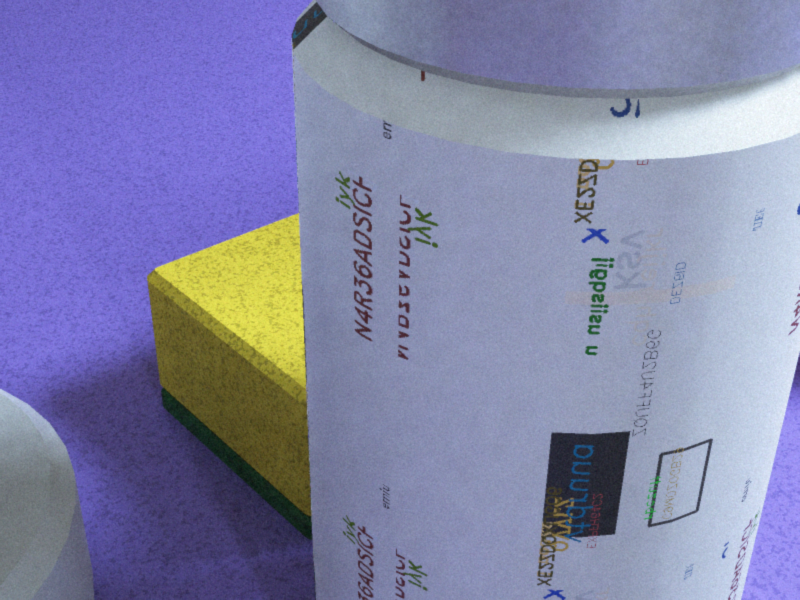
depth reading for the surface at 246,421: 26.1cm
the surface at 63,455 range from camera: 23.4cm
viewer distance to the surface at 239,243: 28.6cm
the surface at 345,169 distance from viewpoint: 14.9cm
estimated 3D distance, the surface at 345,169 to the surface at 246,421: 12.3cm
